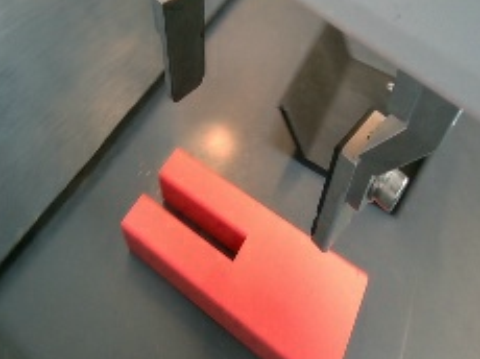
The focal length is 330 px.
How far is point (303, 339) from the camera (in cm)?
18.5
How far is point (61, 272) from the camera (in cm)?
22.8
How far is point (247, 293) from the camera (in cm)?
19.7
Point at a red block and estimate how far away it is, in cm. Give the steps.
Pixel: (295, 303)
Endpoints: (163, 196), (347, 343)
Apparent size = √((347 - 163)² + (343 - 196)²) = 236 px
Real size ≈ 14.9 cm
Depth = focal length × real size / apparent size = 330 × 14.9 / 236 = 20.8 cm
